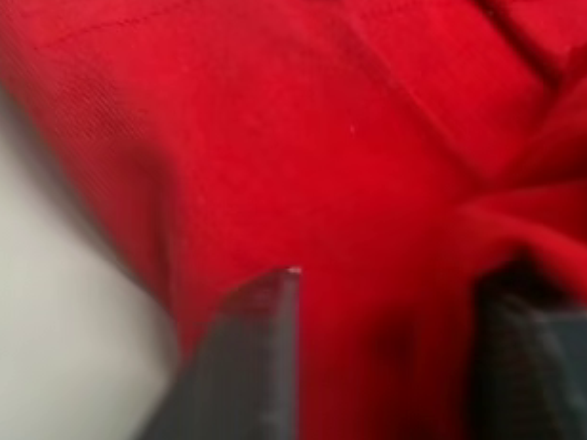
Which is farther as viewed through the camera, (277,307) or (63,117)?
(63,117)

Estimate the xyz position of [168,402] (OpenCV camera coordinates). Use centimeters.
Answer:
(-1.2, 1.7, 6.9)

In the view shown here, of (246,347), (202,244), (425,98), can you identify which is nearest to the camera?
(246,347)

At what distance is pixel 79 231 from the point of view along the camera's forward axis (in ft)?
0.387

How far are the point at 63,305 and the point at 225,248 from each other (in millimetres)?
26

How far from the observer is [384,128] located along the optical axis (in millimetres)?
139

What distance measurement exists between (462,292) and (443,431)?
0.016m

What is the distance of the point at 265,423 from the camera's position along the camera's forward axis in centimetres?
6.2

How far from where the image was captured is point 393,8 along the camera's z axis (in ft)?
0.542

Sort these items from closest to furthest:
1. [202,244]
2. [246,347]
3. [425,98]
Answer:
1. [246,347]
2. [202,244]
3. [425,98]

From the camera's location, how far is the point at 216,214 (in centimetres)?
11.4

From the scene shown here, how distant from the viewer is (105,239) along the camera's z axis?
117 mm

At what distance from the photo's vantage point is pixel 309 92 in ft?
0.453

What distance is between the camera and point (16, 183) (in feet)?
0.397

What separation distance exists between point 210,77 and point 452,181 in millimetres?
48

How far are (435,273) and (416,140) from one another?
5.5 cm

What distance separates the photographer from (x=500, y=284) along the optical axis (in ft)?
0.269

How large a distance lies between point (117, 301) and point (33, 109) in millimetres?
35

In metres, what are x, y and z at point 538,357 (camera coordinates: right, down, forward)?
(0.022, 0.013, 0.068)

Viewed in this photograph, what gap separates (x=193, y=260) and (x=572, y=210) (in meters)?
0.053

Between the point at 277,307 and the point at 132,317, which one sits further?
the point at 132,317

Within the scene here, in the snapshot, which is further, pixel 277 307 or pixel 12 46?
pixel 12 46

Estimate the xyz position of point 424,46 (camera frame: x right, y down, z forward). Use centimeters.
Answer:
(2.8, -3.7, 16.2)
